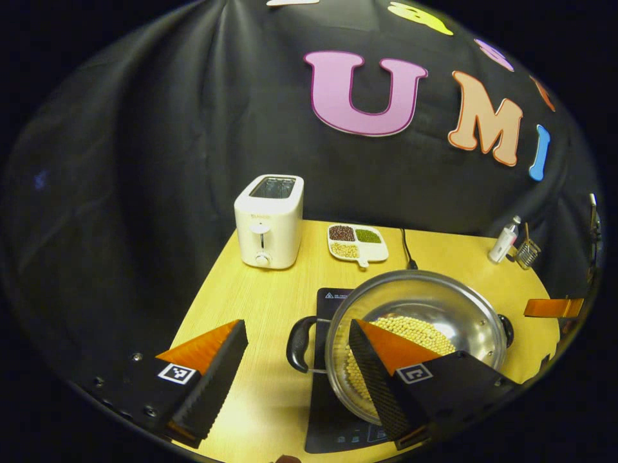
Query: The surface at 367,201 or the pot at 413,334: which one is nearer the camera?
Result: the pot at 413,334
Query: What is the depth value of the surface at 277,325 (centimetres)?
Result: approx. 31.0 centimetres
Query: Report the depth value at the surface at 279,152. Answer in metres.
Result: approx. 0.523 metres
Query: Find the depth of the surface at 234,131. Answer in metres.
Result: approx. 0.480 metres
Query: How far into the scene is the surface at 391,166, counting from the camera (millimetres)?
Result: approx. 507 millimetres
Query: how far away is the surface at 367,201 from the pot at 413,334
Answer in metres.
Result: approx. 0.448 metres
